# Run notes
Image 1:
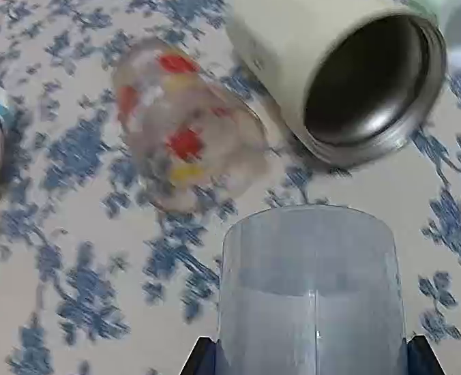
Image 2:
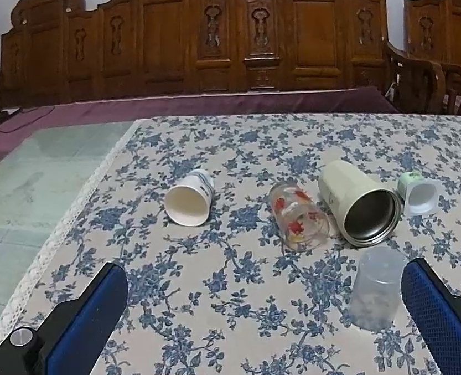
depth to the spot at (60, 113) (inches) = 57
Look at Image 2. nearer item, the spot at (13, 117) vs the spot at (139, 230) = spot at (139, 230)
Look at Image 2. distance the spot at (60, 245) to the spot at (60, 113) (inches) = 46
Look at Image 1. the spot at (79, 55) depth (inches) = 14
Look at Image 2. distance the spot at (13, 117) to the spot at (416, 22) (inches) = 81
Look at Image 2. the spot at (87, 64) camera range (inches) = 61
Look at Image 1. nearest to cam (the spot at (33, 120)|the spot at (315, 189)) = spot at (315, 189)
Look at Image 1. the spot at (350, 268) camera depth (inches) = 4
